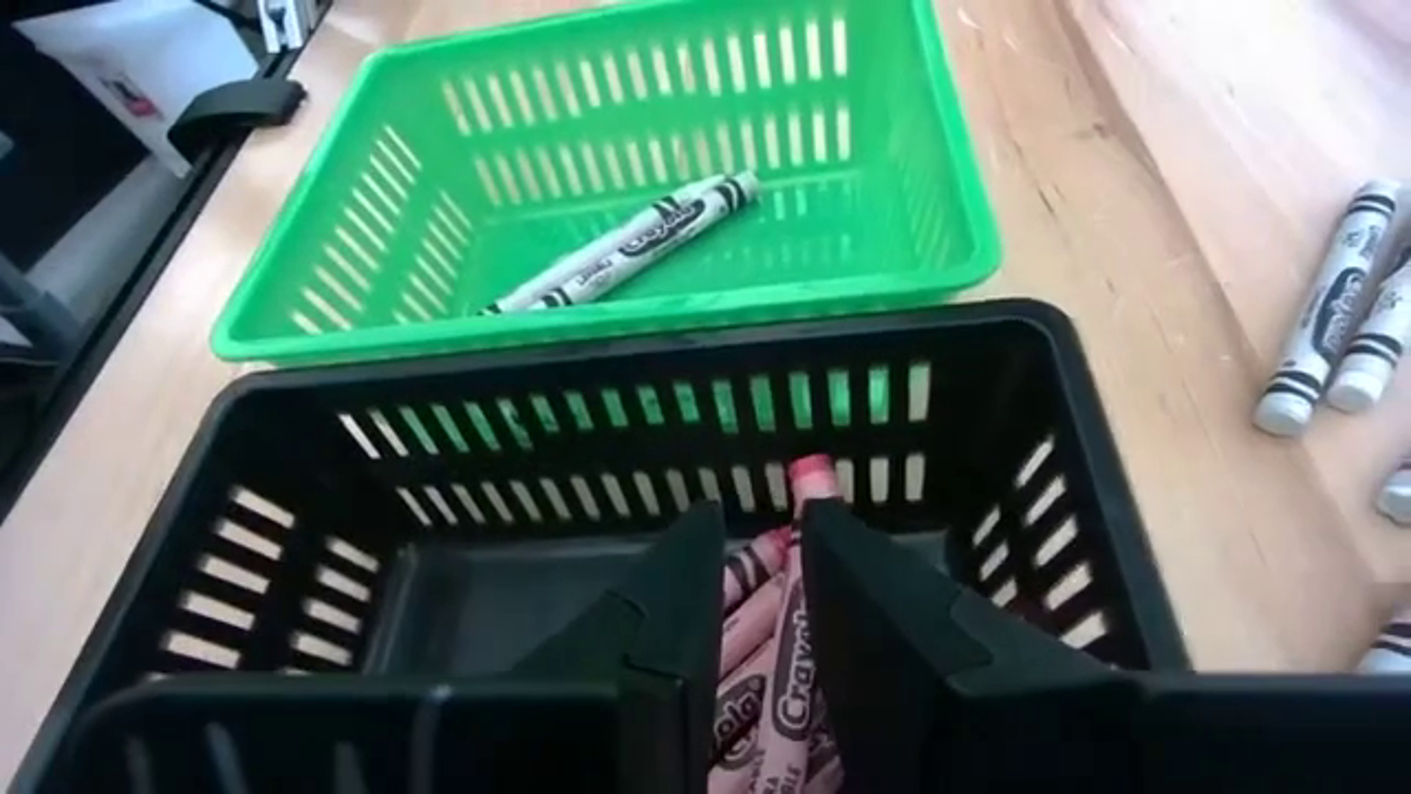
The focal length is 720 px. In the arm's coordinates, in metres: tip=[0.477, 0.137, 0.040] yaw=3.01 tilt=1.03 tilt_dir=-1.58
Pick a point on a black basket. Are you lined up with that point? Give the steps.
Black basket: at (289, 477)
Where the gripper would land if lowered straight down: (791, 601)
Gap right in the image ≈ -0.097 m
Gap up in the image ≈ 0.023 m
Image right, in the arm's axes = (cos(yaw), sin(yaw)) = (cos(3.01), sin(3.01)) = (-0.991, 0.131)
Image up, in the arm's axes = (-sin(yaw), cos(yaw)) = (-0.131, -0.991)
Move = gap right · image right + gap up · image up = -0.097 · (-0.991, 0.131) + 0.023 · (-0.131, -0.991) = (0.093, -0.036) m
Target = tip + move = (0.477, 0.137) + (0.093, -0.036) = (0.570, 0.101) m
Length of the move = √(0.093² + (-0.036)²) = 0.100 m
Lined up (within 0.02 m)? 0.100 ≥ 0.02, so no
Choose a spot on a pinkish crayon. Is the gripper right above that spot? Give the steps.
Pinkish crayon: at (770, 603)
Where the gripper would land if lowered straight down: (791, 601)
Gap right in the image ≈ -0.004 m
Gap up in the image ≈ 0.000 m
Image right, in the arm's axes = (cos(yaw), sin(yaw)) = (cos(3.01), sin(3.01)) = (-0.991, 0.131)
Image up, in the arm's axes = (-sin(yaw), cos(yaw)) = (-0.131, -0.991)
Move = gap right · image right + gap up · image up = -0.004 · (-0.991, 0.131) + 0.000 · (-0.131, -0.991) = (0.004, -0.001) m
Target = tip + move = (0.477, 0.137) + (0.004, -0.001) = (0.481, 0.136) m
Length of the move = √(0.004² + (-0.001)²) = 0.004 m
Lined up (within 0.02 m)? 0.004 < 0.02, so yes
